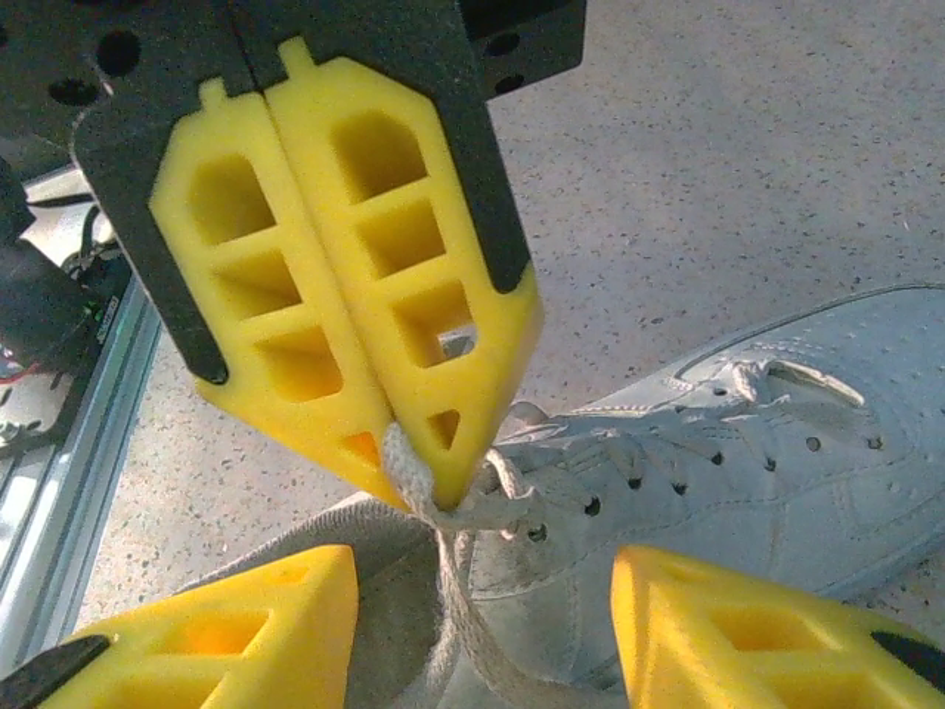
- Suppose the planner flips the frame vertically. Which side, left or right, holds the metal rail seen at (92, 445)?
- left
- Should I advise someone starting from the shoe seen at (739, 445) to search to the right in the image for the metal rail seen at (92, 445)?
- no
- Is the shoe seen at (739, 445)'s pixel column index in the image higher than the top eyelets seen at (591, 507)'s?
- yes
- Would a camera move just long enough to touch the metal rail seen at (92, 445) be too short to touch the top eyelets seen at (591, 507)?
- no
